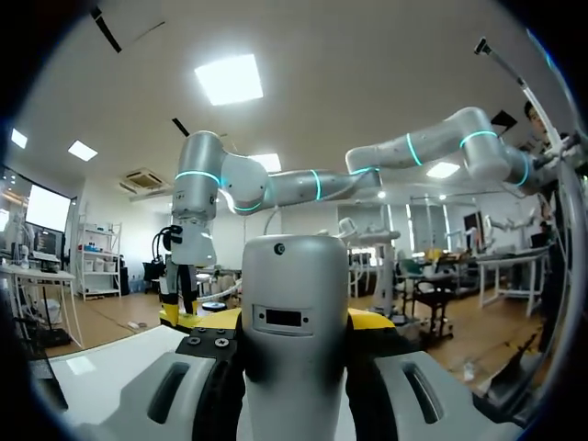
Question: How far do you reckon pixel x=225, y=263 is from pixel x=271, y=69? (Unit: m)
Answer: About 4.34 meters

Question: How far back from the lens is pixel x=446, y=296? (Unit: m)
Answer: About 1.62 meters

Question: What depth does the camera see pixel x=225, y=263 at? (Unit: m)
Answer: About 4.62 meters

